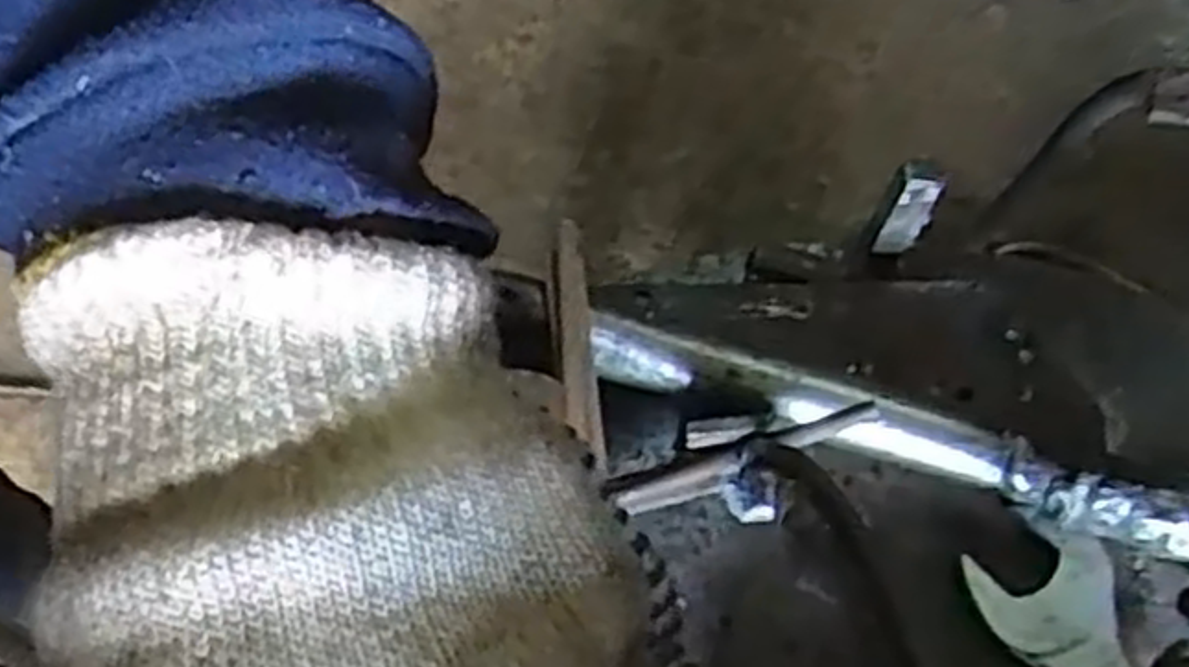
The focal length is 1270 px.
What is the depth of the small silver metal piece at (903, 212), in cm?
36.4
